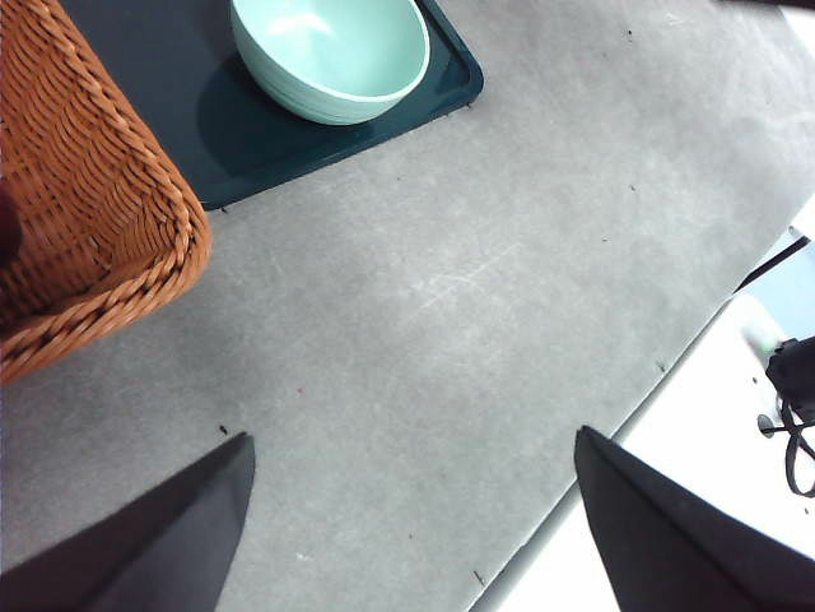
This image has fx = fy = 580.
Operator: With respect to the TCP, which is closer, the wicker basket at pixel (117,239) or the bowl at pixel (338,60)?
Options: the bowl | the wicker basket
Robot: the wicker basket
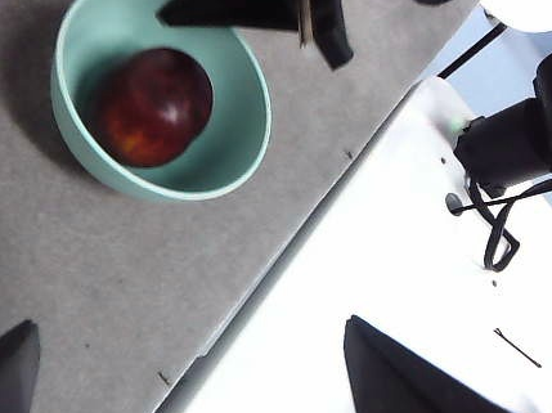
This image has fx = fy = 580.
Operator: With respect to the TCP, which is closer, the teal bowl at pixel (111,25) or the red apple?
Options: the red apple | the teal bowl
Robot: the red apple
